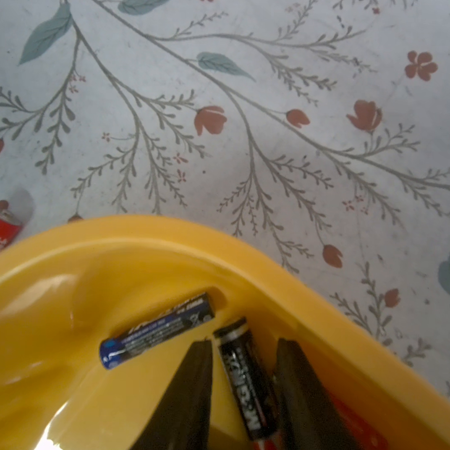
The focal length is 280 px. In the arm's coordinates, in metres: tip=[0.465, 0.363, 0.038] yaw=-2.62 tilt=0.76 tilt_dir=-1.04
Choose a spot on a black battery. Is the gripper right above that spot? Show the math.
Black battery: pixel (240, 370)
Where the gripper would land: (245, 354)
Offset right in the picture ≈ -0.002 m
Offset up in the picture ≈ -0.005 m
Picture right, in the arm's axes = (cos(yaw), sin(yaw)) = (cos(-2.62), sin(-2.62)) = (-0.867, -0.498)
Picture up, in the arm's axes = (-sin(yaw), cos(yaw)) = (0.498, -0.867)
Move = offset right × picture right + offset up × picture up = -0.002 × (-0.867, -0.498) + (-0.005) × (0.498, -0.867) = (-0.001, 0.005) m
Target = tip + move = (0.465, 0.363) + (-0.001, 0.005) = (0.464, 0.368) m
Distance to move = √((-0.001)² + 0.005²) = 0.005 m
Lined up (within 0.02 m)? 0.005 < 0.02, so yes
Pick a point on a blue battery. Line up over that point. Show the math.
Blue battery: pixel (158, 330)
Where the gripper would land: (245, 354)
Offset right in the picture ≈ -0.033 m
Offset up in the picture ≈ 0.007 m
Picture right, in the arm's axes = (cos(yaw), sin(yaw)) = (cos(-2.62), sin(-2.62)) = (-0.867, -0.498)
Picture up, in the arm's axes = (-sin(yaw), cos(yaw)) = (0.498, -0.867)
Move = offset right × picture right + offset up × picture up = -0.033 × (-0.867, -0.498) + 0.007 × (0.498, -0.867) = (0.032, 0.010) m
Target = tip + move = (0.465, 0.363) + (0.032, 0.010) = (0.497, 0.373) m
Distance to move = √(0.032² + 0.010²) = 0.034 m
Lined up to begin with (within 0.02 m)? 0.034 ≥ 0.02, so no
